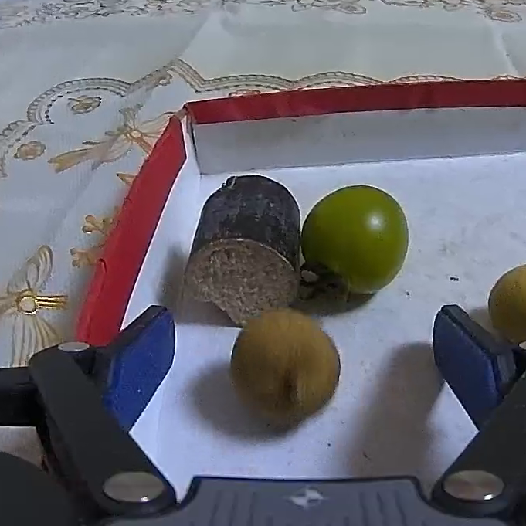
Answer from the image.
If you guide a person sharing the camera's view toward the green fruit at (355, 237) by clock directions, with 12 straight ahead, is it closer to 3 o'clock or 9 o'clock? 3 o'clock.
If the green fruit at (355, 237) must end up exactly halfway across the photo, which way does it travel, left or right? Left.
